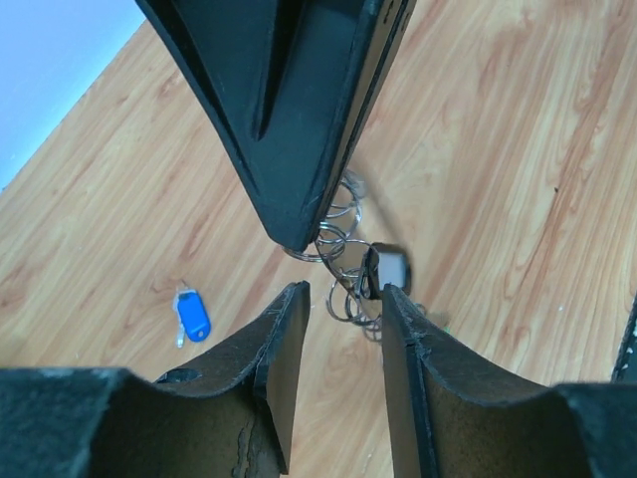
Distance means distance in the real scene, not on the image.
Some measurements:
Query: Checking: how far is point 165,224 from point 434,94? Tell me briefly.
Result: Estimated: 11.8 inches.
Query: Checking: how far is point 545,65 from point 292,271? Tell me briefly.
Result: Estimated: 11.6 inches.
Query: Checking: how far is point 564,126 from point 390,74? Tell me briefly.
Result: Estimated: 7.1 inches.
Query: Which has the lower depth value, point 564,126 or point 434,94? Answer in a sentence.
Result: Point 564,126 is in front.
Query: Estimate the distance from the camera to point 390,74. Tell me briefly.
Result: Somewhere near 17.3 inches.
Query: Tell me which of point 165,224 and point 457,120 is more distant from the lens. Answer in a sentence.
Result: That's point 165,224.
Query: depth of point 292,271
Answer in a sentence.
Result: Point 292,271 sits about 14.7 inches away.
